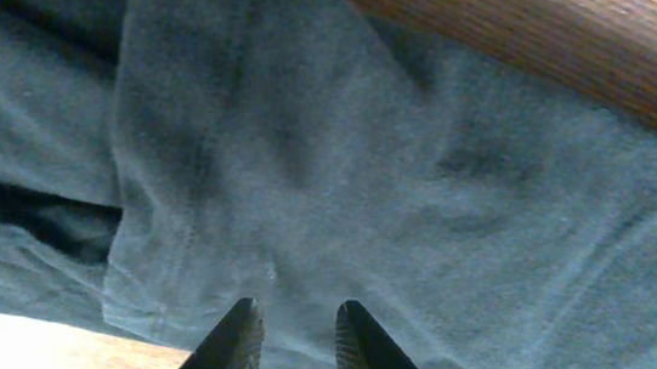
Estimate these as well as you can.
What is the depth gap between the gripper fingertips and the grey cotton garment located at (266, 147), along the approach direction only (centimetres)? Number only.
6.3

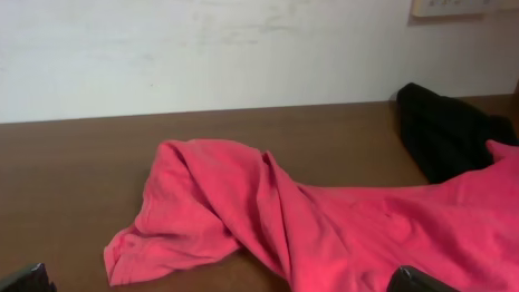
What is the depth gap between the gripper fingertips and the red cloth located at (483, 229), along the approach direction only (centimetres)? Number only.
17.8

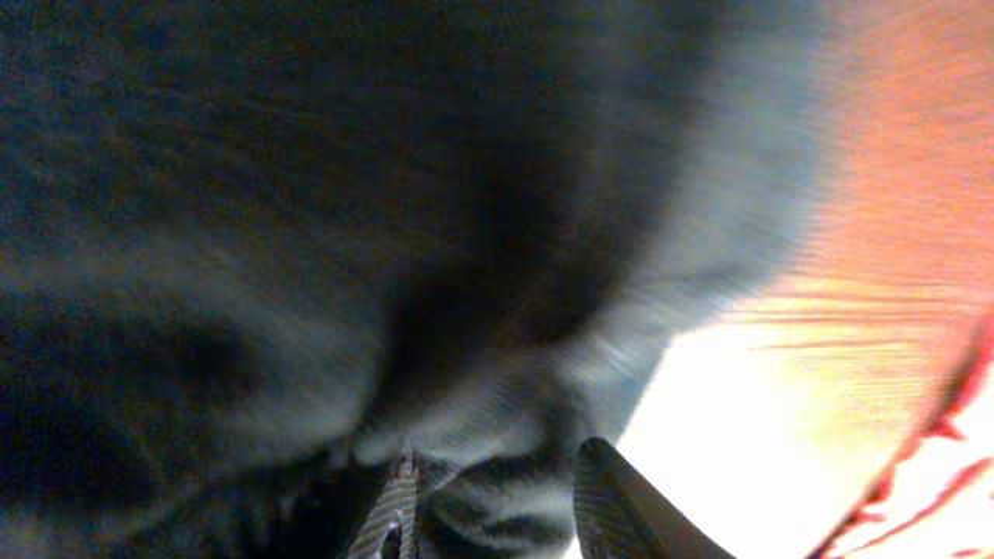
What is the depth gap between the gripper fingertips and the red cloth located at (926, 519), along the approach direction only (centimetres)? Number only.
12.9

